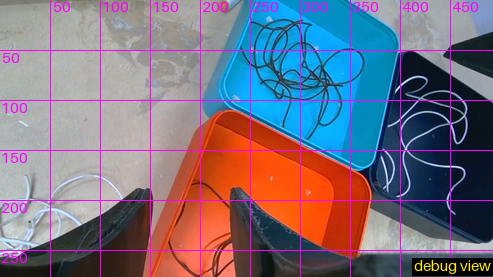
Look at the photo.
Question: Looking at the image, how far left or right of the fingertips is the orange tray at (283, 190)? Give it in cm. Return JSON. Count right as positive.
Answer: {"right_cm": 9.5}

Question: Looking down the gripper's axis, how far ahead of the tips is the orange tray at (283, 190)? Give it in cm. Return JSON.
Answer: {"result_cm": 10.9}

